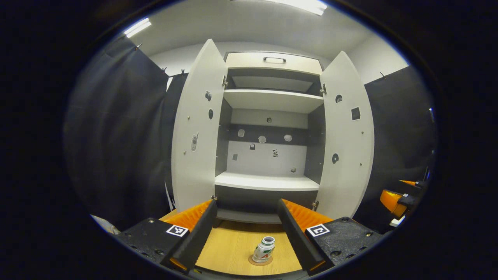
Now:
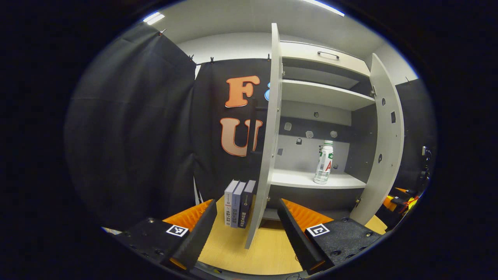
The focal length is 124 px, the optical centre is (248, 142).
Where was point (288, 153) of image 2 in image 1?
[243, 158]
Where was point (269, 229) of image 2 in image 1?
[225, 229]
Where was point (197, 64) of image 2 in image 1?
[170, 76]
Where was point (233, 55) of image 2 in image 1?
hidden
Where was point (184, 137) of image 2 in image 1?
[154, 145]
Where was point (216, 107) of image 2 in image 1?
hidden
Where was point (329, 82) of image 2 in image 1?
[282, 87]
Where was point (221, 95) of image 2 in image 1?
hidden
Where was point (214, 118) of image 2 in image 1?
hidden
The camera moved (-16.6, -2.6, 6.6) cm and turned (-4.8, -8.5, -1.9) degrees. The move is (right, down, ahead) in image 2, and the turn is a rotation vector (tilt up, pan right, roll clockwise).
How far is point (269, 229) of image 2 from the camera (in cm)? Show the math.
Same point in image 1: (225, 229)
Lens distortion: too large to triangulate
Depth ≈ 48.3 cm
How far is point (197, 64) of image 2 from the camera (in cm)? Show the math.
Same point in image 1: (170, 76)
Lens distortion: too large to triangulate
Depth ≈ 104.0 cm
